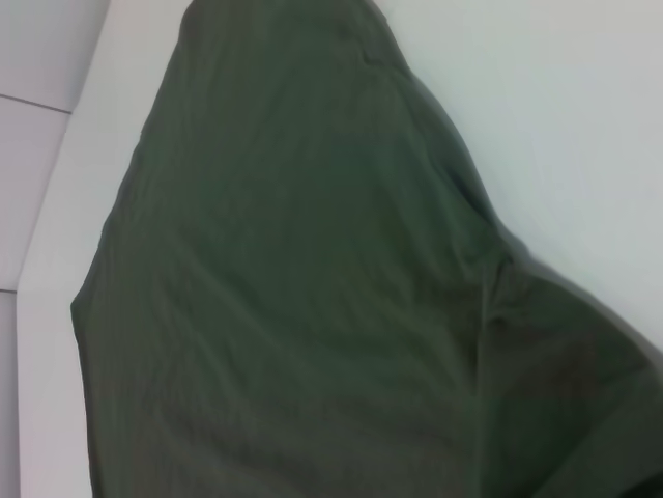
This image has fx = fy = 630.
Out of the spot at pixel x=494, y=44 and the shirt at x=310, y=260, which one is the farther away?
I think the shirt at x=310, y=260.
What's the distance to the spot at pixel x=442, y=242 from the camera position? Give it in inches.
About 9.9 in.
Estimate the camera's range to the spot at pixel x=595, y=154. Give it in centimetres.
It's 20.6 cm away.
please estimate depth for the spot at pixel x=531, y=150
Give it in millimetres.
Its depth is about 227 mm.
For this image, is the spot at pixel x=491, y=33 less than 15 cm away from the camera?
No
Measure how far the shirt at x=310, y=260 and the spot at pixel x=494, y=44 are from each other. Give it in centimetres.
They're about 14.4 cm apart.
